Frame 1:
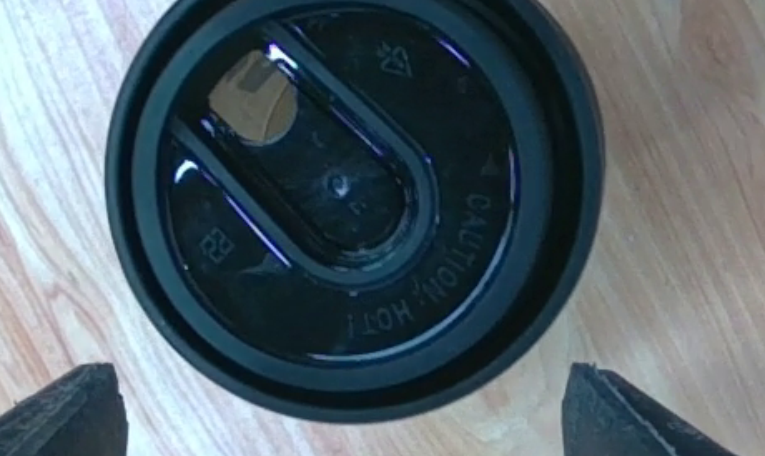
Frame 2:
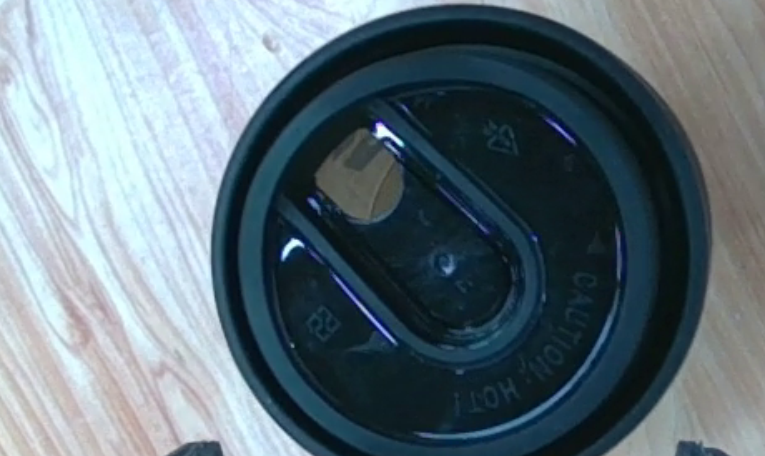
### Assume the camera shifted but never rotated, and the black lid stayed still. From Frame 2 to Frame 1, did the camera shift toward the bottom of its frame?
yes

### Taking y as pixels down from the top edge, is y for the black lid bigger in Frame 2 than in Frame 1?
yes

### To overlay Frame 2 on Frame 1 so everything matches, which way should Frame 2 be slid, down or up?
up

